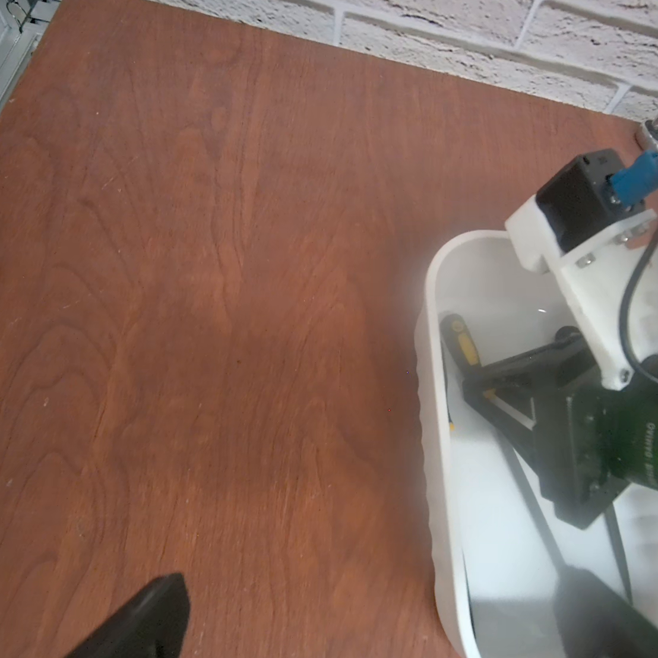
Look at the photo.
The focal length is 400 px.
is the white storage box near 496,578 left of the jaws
no
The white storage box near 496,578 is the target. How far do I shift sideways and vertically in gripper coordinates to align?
The gripper should go 0.072 metres to the right and 0.137 metres down.
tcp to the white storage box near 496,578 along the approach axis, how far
0.097 metres or so.
